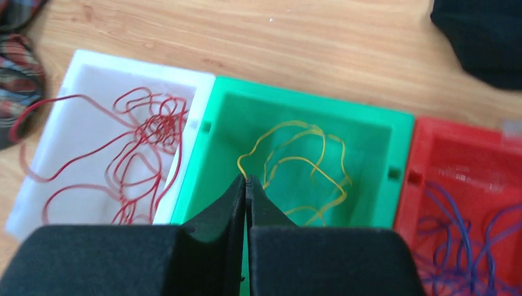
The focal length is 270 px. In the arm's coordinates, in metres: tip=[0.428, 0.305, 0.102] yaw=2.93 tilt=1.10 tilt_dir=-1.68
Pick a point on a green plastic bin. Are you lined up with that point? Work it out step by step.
Green plastic bin: pixel (248, 106)
Spot straight below the gripper: (271, 190)
Error right in the image ≈ -0.005 m
Error up in the image ≈ 0.052 m
Image right, in the arm's axes = (cos(yaw), sin(yaw)) = (cos(2.93), sin(2.93)) = (-0.978, 0.210)
Image up, in the arm's axes = (-sin(yaw), cos(yaw)) = (-0.210, -0.978)
Move = error right × image right + error up × image up = -0.005 × (-0.978, 0.210) + 0.052 × (-0.210, -0.978) = (-0.006, -0.052) m
New position = tip + move = (0.428, 0.305) + (-0.006, -0.052) = (0.422, 0.253) m
Distance to move = √((-0.006)² + (-0.052)²) = 0.052 m
Lined up (within 0.02 m)? 0.052 ≥ 0.02, so no
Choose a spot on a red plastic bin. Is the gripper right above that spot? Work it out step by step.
Red plastic bin: pixel (465, 158)
Spot straight below the gripper: (271, 190)
Error right in the image ≈ 0.126 m
Error up in the image ≈ 0.014 m
Image right, in the arm's axes = (cos(yaw), sin(yaw)) = (cos(2.93), sin(2.93)) = (-0.978, 0.210)
Image up, in the arm's axes = (-sin(yaw), cos(yaw)) = (-0.210, -0.978)
Move = error right × image right + error up × image up = 0.126 × (-0.978, 0.210) + 0.014 × (-0.210, -0.978) = (-0.126, 0.013) m
New position = tip + move = (0.428, 0.305) + (-0.126, 0.013) = (0.302, 0.318) m
Distance to move = √((-0.126)² + 0.013²) = 0.127 m
Lined up (within 0.02 m)? 0.127 ≥ 0.02, so no
